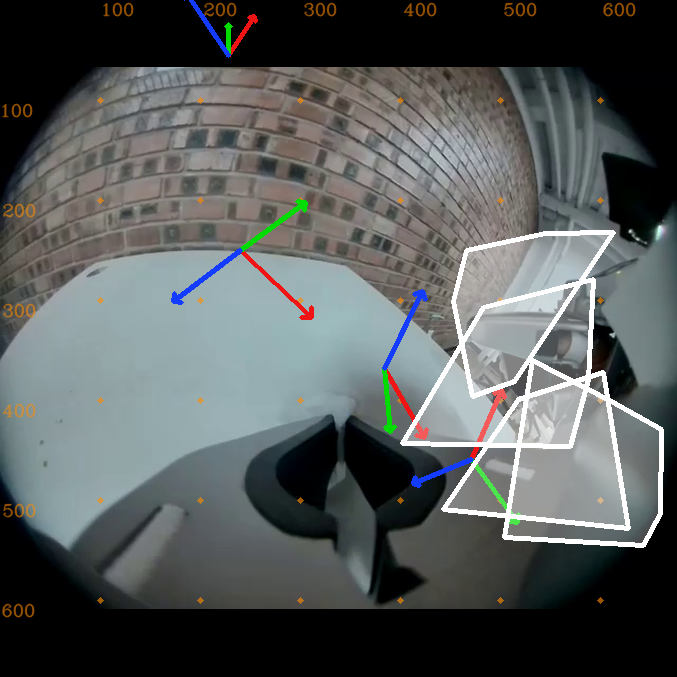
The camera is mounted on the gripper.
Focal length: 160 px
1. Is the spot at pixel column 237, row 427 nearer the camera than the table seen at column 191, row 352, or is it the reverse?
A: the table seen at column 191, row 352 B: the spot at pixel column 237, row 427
B
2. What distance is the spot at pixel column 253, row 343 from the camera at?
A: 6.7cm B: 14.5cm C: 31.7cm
B
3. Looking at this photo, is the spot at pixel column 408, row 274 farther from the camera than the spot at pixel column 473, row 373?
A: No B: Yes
A
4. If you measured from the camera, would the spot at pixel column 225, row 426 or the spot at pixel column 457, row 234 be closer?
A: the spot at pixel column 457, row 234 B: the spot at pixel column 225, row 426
B
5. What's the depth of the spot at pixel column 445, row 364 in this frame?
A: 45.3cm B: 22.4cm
B
